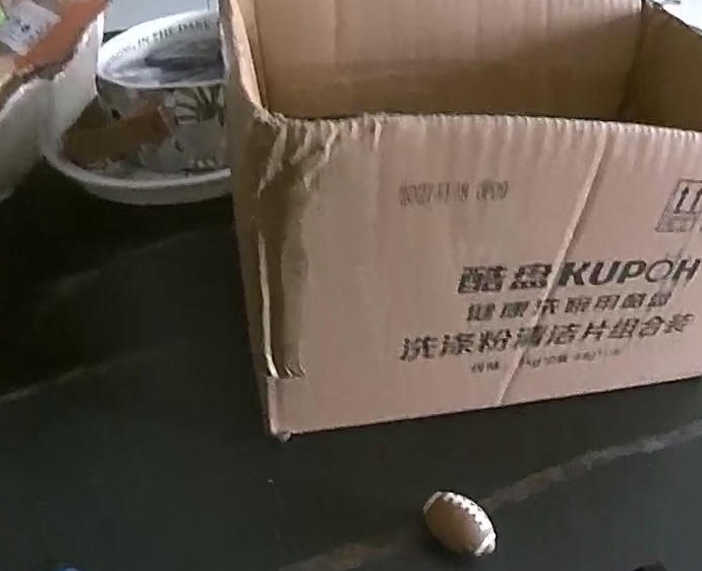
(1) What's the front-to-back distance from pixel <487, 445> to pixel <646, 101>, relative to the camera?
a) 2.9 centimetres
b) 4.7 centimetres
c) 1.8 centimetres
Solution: b
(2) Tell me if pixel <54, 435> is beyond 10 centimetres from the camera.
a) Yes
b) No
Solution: a
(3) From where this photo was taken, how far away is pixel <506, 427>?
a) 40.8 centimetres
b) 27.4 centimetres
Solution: b
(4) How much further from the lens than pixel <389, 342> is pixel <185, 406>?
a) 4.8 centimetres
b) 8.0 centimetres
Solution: a
